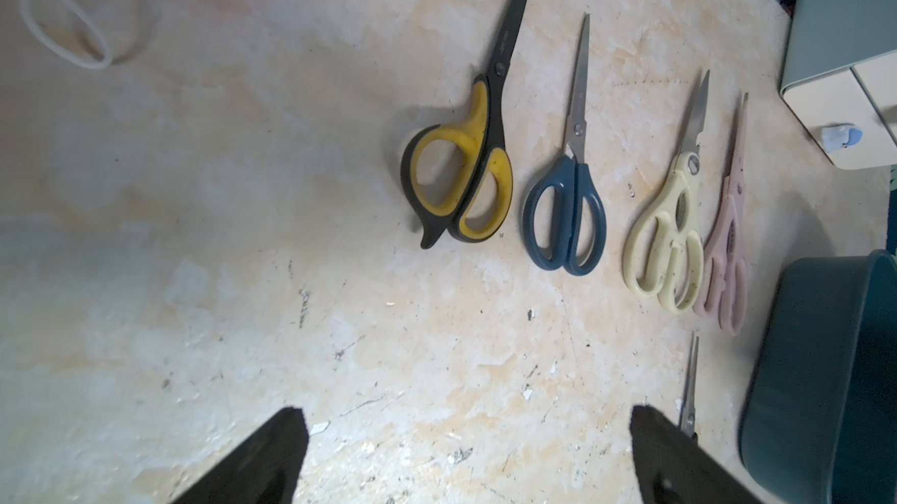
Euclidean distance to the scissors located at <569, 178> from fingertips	16 centimeters
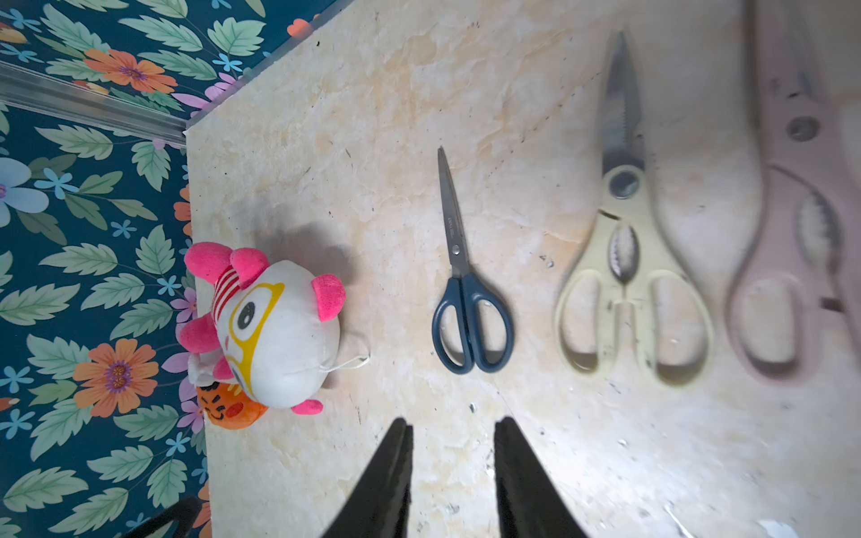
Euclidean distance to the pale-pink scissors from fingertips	20 centimeters
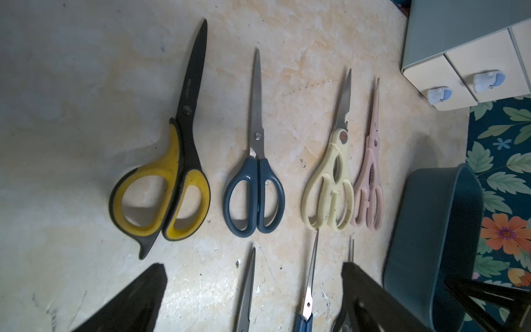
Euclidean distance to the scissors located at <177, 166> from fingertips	9 centimeters
